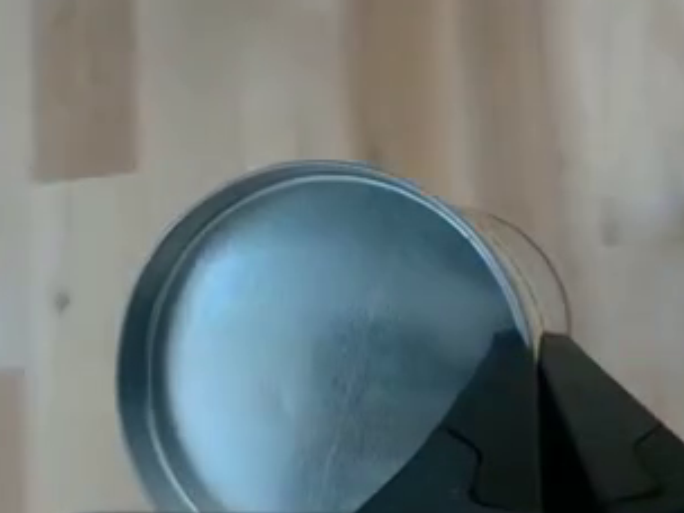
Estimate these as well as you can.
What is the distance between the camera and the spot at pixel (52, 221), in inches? Around 12.3 inches
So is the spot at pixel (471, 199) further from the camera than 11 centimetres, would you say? Yes
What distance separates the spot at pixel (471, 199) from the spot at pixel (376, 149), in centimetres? Around 4.1 centimetres
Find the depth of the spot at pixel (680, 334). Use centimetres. Around 23.7 centimetres
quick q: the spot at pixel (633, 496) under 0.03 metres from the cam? No
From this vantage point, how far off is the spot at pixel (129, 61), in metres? Around 0.309 metres
